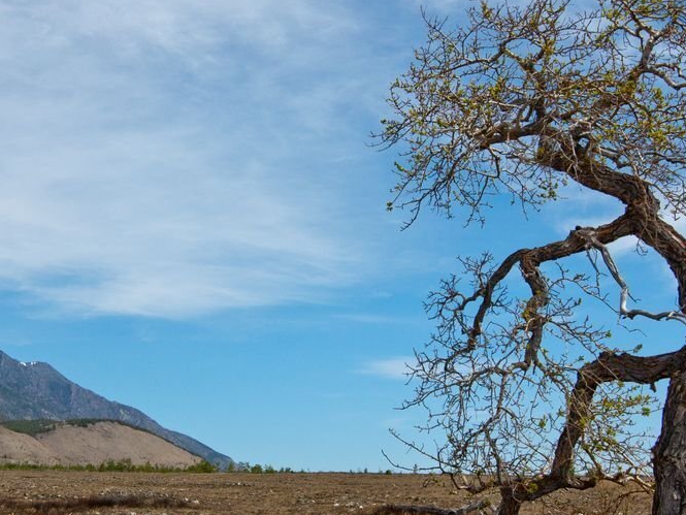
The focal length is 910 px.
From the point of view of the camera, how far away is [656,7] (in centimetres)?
1411

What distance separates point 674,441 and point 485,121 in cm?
541

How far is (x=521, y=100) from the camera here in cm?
1411

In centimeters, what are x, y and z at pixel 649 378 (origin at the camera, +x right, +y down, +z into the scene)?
(449, 177, 1338)

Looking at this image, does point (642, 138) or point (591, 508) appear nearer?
point (642, 138)

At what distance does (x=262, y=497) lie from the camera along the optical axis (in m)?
41.0

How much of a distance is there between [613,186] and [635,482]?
4.46m

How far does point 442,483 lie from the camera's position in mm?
12761

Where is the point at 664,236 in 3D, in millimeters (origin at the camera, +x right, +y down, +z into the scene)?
(4870, -310, 13856)

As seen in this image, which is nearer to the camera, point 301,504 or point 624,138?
point 624,138

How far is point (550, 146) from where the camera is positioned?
14.2 metres

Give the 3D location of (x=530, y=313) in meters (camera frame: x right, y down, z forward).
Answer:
(2.72, 0.81, 13.19)

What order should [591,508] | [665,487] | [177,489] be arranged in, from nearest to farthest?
[665,487] → [591,508] → [177,489]

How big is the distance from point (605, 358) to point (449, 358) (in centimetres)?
228

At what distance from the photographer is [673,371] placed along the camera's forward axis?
1325 cm

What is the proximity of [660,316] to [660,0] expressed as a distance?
194 inches

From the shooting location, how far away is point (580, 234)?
14.1 meters

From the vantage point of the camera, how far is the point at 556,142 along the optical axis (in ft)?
46.3

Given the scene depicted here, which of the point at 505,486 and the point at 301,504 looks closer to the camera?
the point at 505,486

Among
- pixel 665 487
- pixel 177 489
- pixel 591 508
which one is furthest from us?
pixel 177 489

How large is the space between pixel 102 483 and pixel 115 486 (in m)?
5.08

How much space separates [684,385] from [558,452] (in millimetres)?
1996

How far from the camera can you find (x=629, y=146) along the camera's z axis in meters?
13.6
